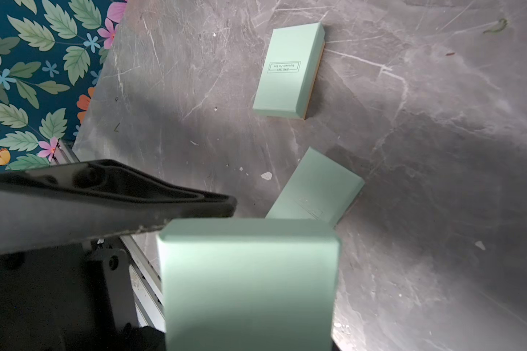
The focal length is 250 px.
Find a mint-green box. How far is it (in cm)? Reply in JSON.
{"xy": [296, 47], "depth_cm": 23.2}
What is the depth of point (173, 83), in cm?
37.9
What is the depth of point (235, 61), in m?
0.31
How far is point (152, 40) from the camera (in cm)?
42.6
